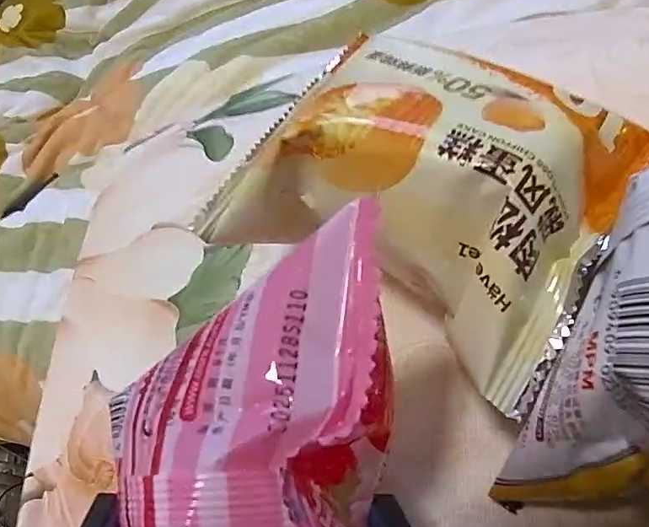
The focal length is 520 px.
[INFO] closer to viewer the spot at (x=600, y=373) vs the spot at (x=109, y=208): spot at (x=600, y=373)
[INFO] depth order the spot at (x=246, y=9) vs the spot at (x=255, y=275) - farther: spot at (x=246, y=9)
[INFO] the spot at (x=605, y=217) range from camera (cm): 11.2
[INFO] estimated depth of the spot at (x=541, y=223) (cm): 10.4
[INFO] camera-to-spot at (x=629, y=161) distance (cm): 11.4
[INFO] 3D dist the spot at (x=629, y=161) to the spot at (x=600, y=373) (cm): 6.2
